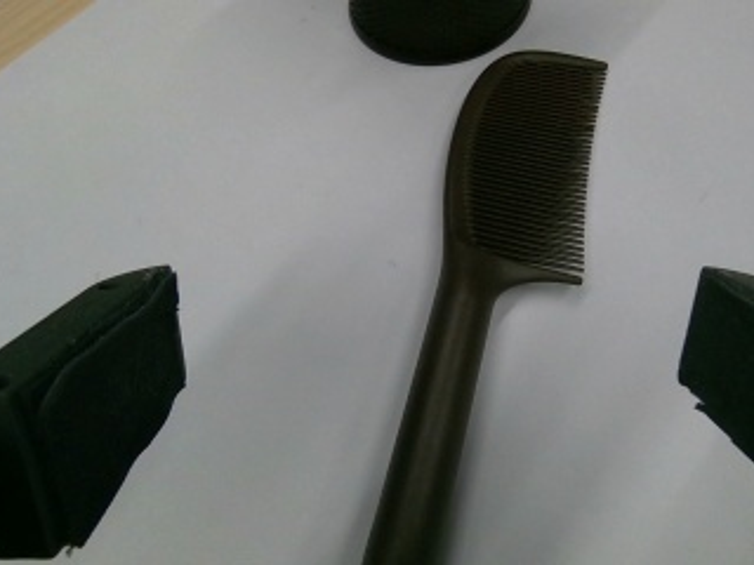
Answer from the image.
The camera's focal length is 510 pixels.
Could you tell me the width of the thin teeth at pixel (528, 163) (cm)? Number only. 4.3
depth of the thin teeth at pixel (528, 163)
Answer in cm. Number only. 18.8
